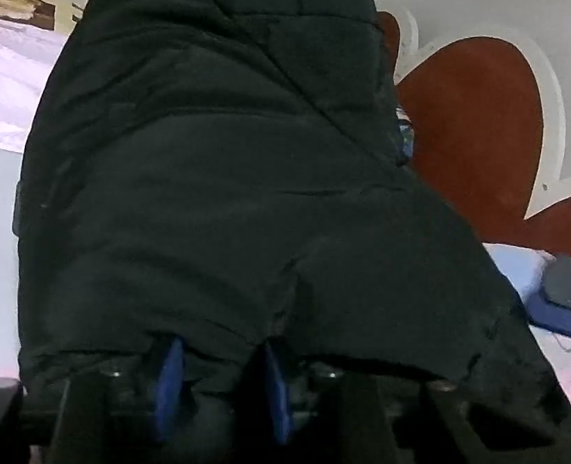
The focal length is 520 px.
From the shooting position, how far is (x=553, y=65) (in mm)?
1251

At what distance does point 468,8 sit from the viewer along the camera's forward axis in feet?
4.93

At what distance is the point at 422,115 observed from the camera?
4.976ft

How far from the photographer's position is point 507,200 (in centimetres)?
126.3

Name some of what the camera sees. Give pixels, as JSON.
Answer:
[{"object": "big black padded jacket", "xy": [212, 147]}]

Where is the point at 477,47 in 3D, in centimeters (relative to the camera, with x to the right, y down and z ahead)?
(56.8, -53.0, 136.7)

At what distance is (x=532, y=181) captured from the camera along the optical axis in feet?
3.96

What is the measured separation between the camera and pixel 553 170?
45.83 inches

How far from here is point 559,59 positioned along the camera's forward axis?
123.6 centimetres

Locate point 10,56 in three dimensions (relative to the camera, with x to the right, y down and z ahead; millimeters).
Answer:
(-306, -201, 500)

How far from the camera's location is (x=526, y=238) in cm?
120.5
